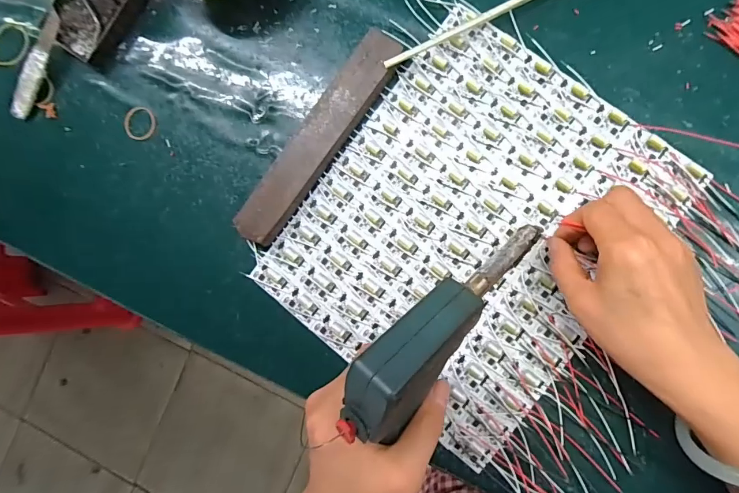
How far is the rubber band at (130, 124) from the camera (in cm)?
36.2
